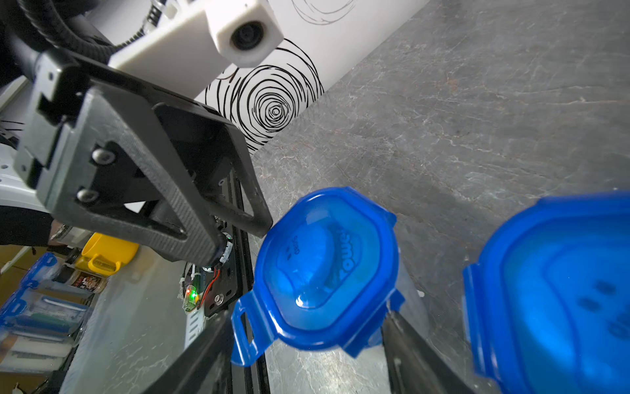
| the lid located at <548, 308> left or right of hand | right |
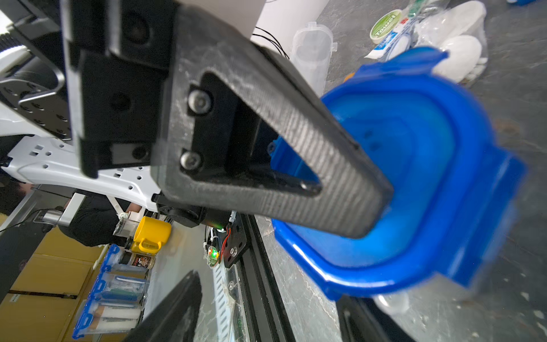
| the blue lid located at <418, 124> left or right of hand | right |
